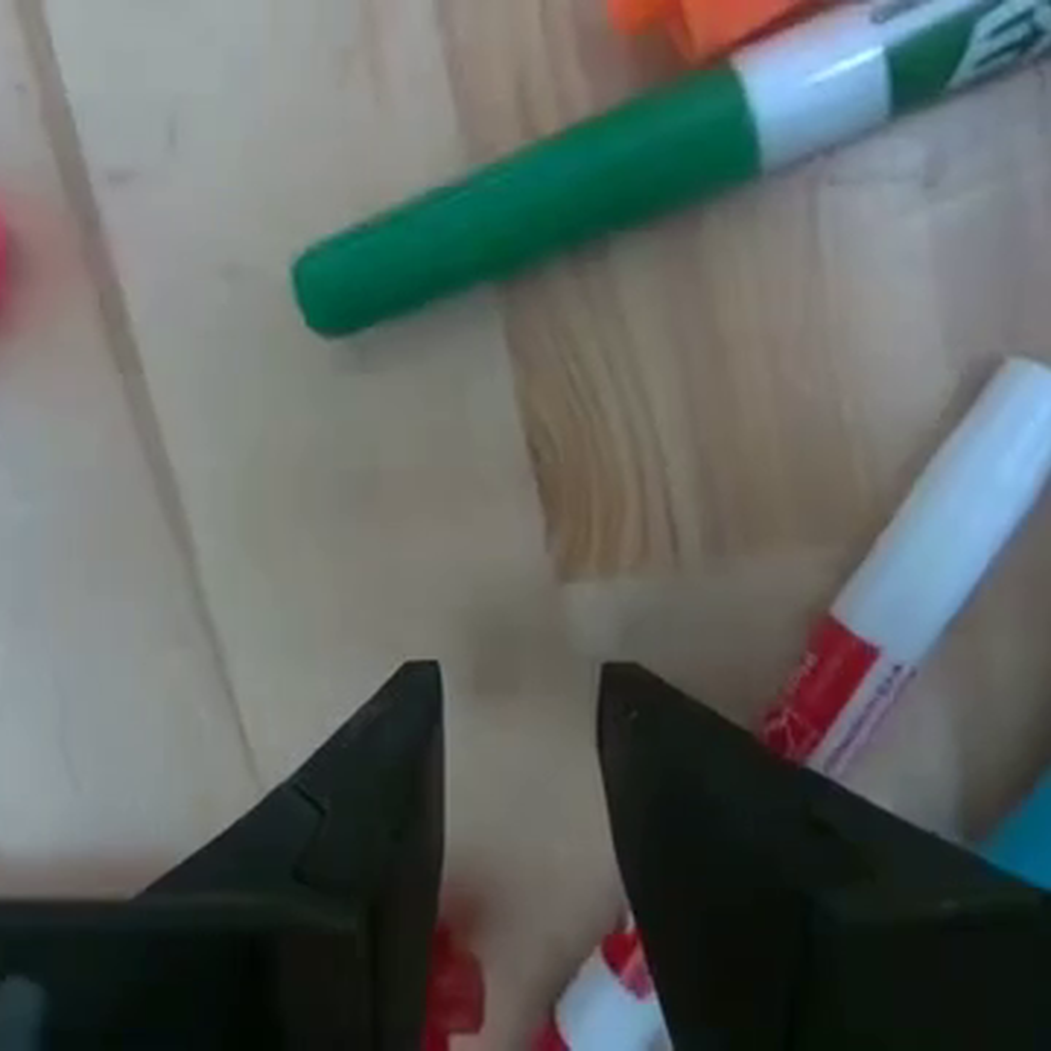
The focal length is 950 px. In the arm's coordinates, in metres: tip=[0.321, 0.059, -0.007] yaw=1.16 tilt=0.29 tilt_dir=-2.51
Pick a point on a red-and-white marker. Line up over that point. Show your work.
Red-and-white marker: pixel (894, 585)
Where the gripper would land: (527, 680)
Error right in the picture: about 0.039 m
Error up in the picture: about 0.015 m
Picture right, in the arm's axes = (cos(yaw), sin(yaw)) = (cos(1.16), sin(1.16)) = (0.399, 0.917)
Picture up, in the arm's axes = (-sin(yaw), cos(yaw)) = (-0.917, 0.399)
Move = error right * picture right + error up * picture up = 0.039 * (0.399, 0.917) + 0.015 * (-0.917, 0.399) = (0.002, 0.042) m
Goal = tip + move = (0.321, 0.059) + (0.002, 0.042) = (0.323, 0.101) m
Length of the move = sqrt(0.002^2 + 0.042^2) = 0.042 m
Lined up before the move (within 0.02 m)? 0.042 >= 0.02, so no
